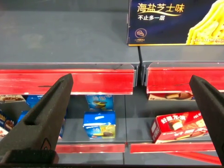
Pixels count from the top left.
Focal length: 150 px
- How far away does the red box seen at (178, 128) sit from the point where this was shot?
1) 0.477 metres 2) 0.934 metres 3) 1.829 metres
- 1
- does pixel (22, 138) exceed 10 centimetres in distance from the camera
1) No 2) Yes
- 1
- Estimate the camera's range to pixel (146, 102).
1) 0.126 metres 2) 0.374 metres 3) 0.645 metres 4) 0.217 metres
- 3
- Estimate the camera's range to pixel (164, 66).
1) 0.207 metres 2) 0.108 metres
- 1
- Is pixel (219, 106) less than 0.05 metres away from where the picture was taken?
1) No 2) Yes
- 1
